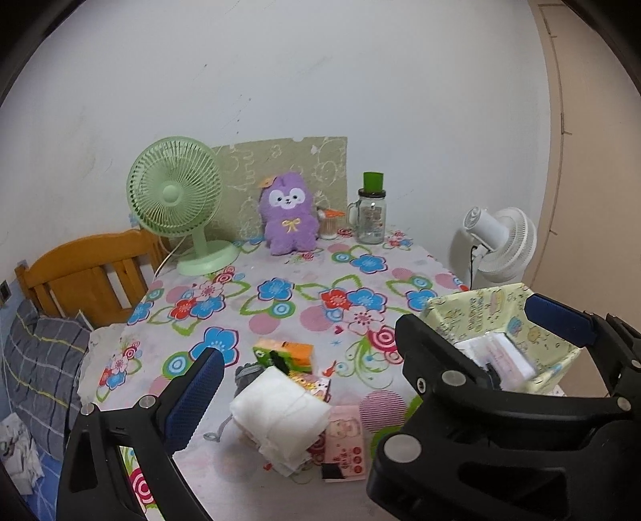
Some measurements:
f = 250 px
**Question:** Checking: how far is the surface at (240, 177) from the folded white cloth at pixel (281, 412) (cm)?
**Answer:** 61.6 centimetres

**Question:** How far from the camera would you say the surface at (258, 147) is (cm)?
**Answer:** 59.0 centimetres

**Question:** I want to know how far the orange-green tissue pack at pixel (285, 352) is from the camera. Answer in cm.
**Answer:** 27.4 centimetres

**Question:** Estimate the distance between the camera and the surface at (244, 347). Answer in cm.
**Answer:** 35.0 centimetres

